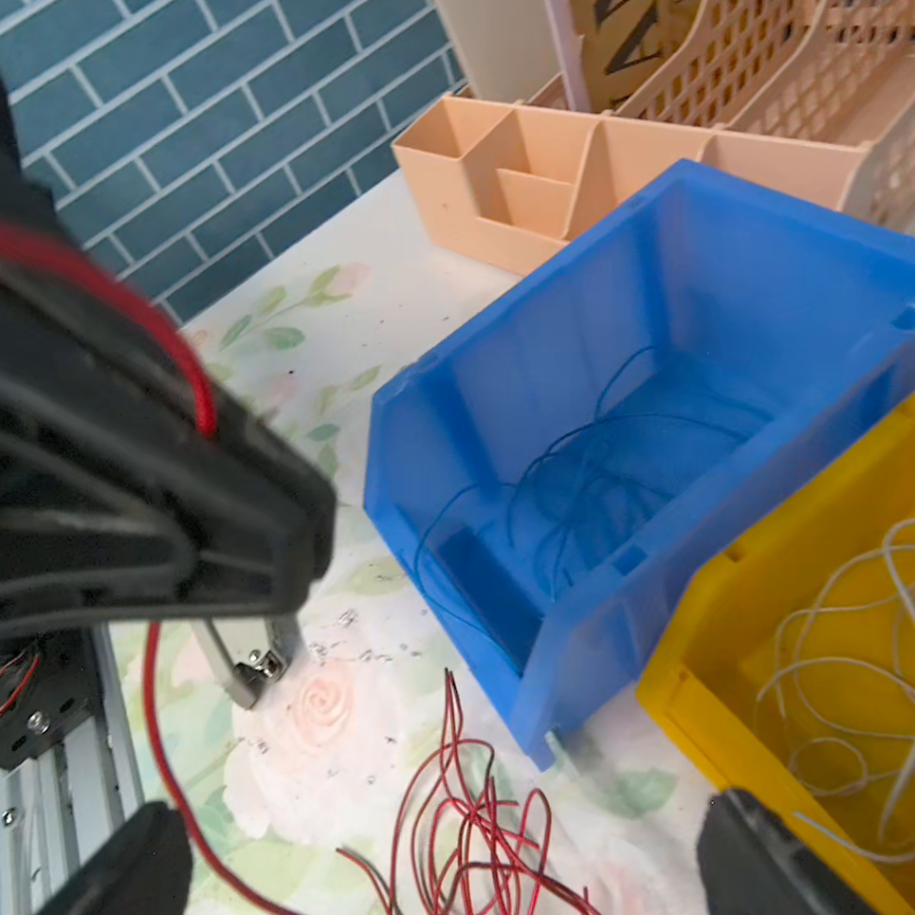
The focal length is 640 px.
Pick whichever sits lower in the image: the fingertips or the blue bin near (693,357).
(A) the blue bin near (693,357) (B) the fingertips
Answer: B
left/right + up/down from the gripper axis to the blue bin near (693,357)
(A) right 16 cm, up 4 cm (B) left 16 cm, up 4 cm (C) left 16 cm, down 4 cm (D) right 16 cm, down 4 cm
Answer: D
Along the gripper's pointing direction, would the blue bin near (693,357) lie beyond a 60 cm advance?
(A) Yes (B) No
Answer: B
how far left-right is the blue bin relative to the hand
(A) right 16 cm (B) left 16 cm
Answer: A
